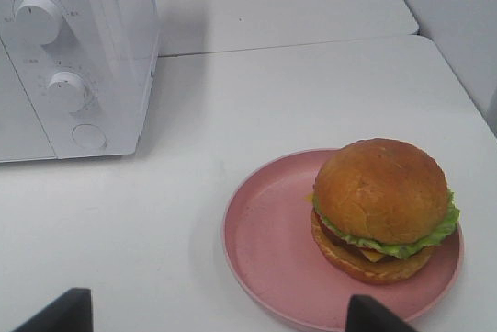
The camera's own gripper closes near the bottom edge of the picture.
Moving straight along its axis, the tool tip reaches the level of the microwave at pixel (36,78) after 379 millimeters.
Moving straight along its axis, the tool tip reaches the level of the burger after 214 millimeters.
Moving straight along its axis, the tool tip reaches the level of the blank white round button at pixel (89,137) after 409 millimeters.
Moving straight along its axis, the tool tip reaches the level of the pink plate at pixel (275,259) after 276 millimeters.
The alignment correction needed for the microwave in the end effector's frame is 179 millimeters to the left and 24 millimeters up.
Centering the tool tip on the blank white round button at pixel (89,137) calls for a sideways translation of 141 millimeters to the left.
